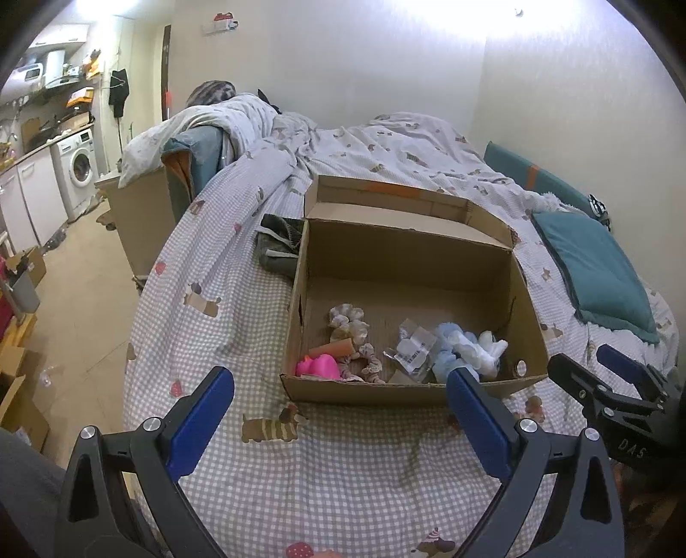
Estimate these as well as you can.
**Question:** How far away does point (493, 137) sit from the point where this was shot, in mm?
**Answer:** 1326 millimeters

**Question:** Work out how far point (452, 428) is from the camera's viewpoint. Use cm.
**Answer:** 25.4 centimeters

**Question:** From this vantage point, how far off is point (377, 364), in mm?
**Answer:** 294 millimeters

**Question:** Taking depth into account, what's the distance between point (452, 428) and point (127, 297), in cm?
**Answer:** 134.6 centimeters

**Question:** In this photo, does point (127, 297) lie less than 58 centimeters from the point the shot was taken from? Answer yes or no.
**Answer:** No

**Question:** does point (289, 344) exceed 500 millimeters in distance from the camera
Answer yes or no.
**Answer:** No

